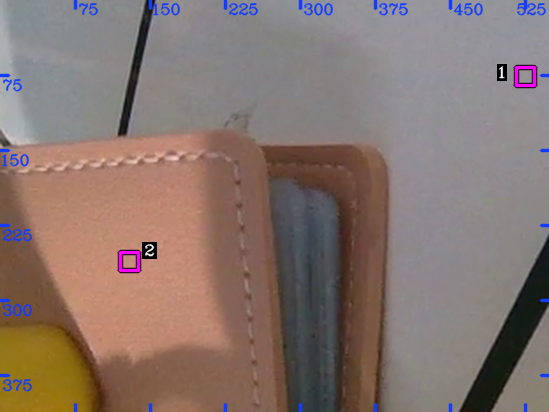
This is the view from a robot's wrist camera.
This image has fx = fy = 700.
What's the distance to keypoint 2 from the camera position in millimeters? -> 99 mm
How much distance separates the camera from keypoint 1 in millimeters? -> 77 mm
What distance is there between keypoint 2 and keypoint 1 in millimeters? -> 58 mm
